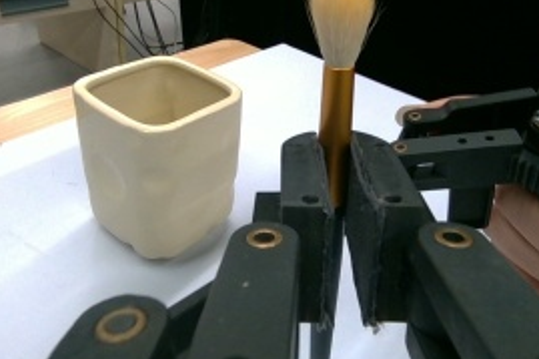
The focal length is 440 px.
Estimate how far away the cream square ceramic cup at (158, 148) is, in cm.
29.5
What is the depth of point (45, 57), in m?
1.831
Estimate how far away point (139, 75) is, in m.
0.291
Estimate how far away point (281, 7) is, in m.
1.337
